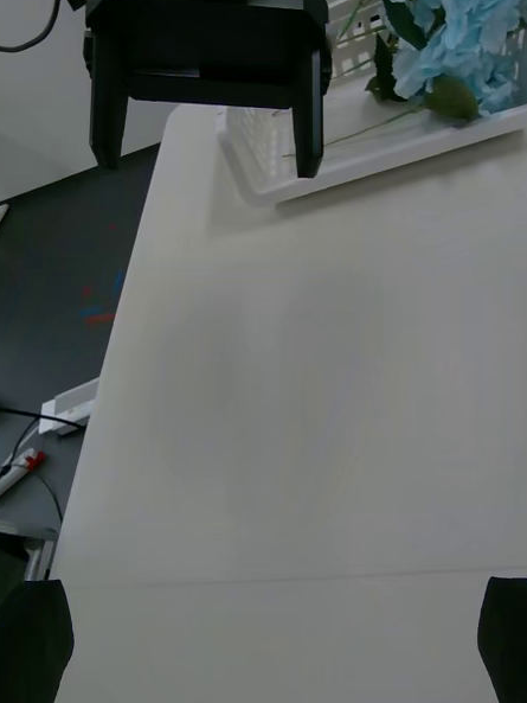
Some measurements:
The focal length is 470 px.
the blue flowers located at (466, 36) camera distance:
0.47 m.
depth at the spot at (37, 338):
2.07 m.
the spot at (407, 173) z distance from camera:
0.56 m.
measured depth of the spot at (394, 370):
0.42 m.
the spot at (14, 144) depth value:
2.62 m.
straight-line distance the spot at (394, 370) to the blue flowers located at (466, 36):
0.35 m.
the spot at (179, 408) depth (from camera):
0.49 m.
